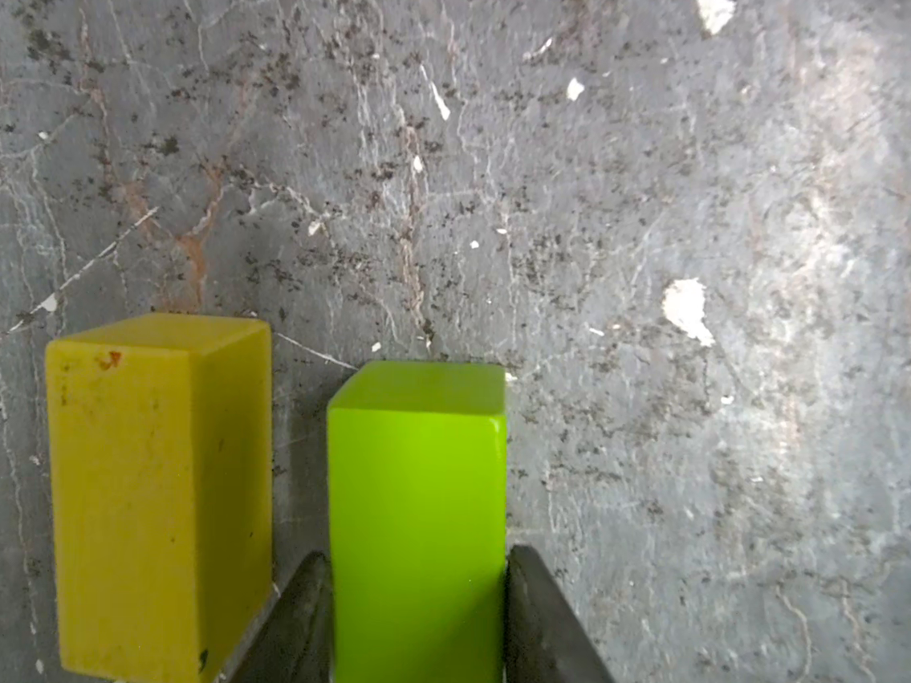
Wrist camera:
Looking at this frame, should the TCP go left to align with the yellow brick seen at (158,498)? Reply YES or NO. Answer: YES
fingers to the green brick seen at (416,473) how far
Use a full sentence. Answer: Measured at the fingertips, my distance to the green brick seen at (416,473) is 1.0 inches.
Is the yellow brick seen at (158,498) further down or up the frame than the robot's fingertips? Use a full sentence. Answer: The yellow brick seen at (158,498) is further up in the frame.
